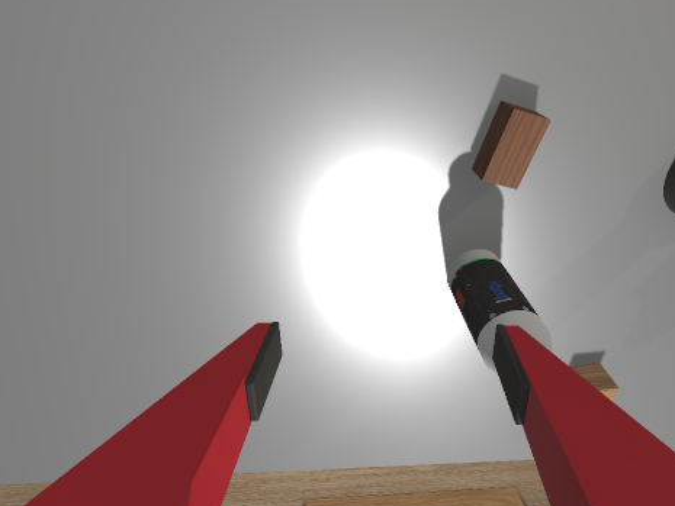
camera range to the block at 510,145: 30 centimeters
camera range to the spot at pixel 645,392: 52 centimeters
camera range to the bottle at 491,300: 32 centimeters
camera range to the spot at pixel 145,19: 28 centimeters
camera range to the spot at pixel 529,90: 31 centimeters
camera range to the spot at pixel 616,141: 33 centimeters
